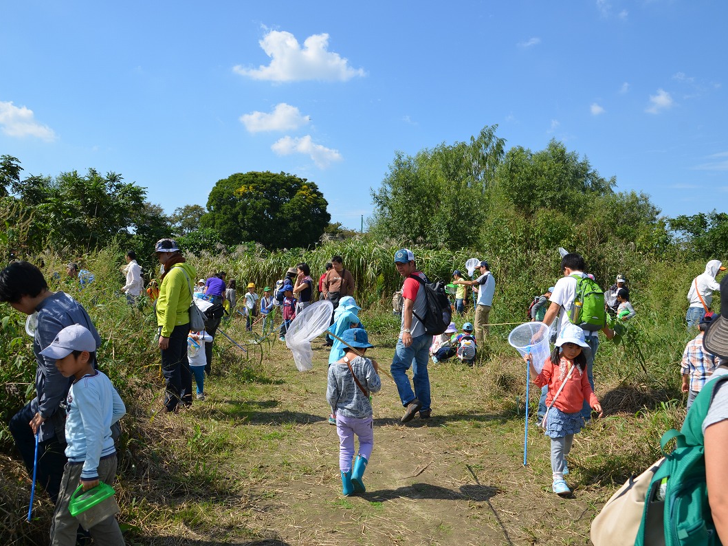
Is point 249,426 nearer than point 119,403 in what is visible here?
No

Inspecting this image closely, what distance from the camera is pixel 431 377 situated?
805 centimetres

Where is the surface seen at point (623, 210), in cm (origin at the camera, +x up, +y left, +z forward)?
(408, -1678, 3258)

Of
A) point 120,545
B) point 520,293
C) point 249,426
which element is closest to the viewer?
point 120,545

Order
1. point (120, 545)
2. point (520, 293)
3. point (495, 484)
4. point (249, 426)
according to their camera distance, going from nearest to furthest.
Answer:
point (120, 545) → point (495, 484) → point (249, 426) → point (520, 293)

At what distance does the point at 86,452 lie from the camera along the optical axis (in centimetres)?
256

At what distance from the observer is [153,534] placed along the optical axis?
3302mm

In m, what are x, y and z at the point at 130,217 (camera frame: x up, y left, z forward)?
(1.75, 7.38, 15.93)

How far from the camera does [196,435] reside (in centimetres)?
476

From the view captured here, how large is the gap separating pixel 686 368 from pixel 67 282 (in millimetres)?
6322

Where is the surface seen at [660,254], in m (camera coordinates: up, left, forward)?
(0.63, -10.28, 17.41)

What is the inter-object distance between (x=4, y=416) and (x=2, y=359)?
1.39 feet

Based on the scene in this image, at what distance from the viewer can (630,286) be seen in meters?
15.4

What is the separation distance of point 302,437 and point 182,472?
4.90 ft

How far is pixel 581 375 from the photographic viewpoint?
4.09 meters

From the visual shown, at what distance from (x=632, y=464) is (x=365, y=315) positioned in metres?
9.24

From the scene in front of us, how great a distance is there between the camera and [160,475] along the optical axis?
3.96 m

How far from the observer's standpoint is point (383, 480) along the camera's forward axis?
439cm

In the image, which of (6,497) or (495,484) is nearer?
(6,497)

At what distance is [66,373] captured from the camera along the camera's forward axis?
104 inches

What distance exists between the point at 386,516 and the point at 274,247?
36833 millimetres

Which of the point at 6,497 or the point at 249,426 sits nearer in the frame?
the point at 6,497

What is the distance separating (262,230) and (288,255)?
23.5 meters
